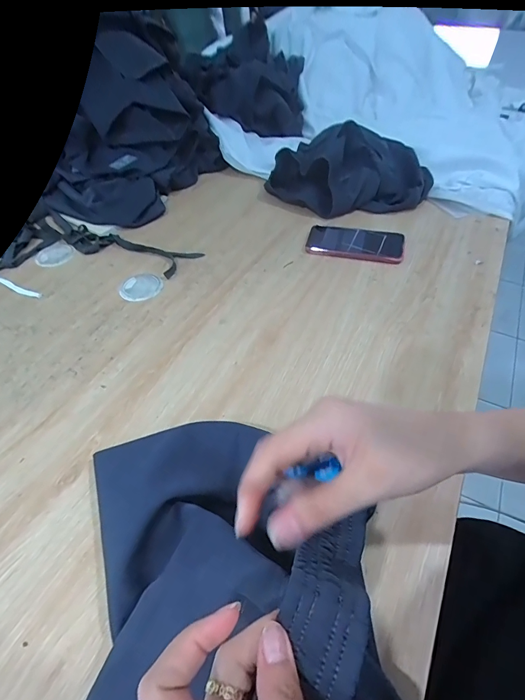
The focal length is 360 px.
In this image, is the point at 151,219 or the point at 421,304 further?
the point at 151,219

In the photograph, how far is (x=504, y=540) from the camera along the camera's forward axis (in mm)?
394

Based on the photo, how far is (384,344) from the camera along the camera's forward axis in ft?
1.596

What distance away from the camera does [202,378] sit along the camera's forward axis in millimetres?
453

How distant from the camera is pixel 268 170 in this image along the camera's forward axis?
814 millimetres

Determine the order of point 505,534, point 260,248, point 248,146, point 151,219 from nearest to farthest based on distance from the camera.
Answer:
point 505,534
point 260,248
point 151,219
point 248,146

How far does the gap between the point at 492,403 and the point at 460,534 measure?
115.8 centimetres

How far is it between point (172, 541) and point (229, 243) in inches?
19.17

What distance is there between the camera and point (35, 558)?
328mm

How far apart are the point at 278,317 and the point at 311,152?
437 mm

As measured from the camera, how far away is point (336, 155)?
0.680 metres

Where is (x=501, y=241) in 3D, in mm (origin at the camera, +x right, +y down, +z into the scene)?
(418, -190, 636)

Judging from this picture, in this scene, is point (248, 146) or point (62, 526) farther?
point (248, 146)

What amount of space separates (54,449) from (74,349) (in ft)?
0.489

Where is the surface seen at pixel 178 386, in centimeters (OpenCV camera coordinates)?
(-10.3, 4.5, 44.6)

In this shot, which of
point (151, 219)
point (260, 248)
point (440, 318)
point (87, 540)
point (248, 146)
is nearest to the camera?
point (87, 540)

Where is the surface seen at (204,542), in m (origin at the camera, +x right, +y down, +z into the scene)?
(-0.043, 0.143, 0.270)

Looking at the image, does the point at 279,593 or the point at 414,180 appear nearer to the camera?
the point at 279,593

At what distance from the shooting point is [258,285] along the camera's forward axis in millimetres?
570

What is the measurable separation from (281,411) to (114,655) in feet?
0.826

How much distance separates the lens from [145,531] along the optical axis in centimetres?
31.2

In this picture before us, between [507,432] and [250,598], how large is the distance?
0.627 ft

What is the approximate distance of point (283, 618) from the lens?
0.180 m
